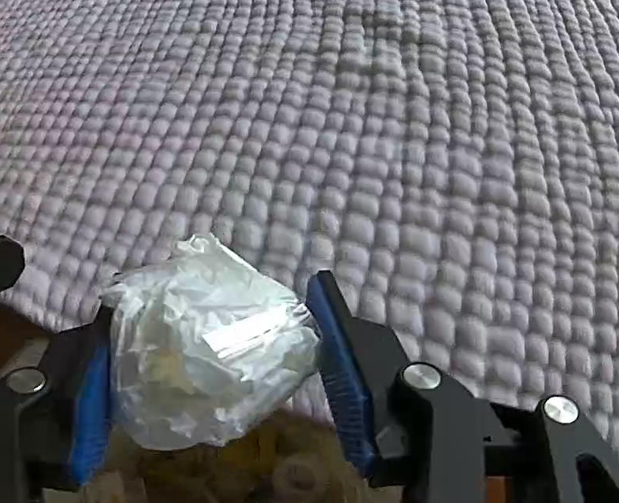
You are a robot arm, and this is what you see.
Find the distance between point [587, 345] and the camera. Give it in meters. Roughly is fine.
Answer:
0.16 m
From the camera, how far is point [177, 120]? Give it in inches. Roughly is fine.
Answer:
9 in
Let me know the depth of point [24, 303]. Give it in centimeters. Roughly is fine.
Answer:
19 cm
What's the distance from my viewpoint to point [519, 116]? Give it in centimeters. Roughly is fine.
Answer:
21 cm
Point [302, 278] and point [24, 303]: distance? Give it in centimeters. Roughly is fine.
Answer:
12 cm
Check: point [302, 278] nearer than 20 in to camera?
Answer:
Yes
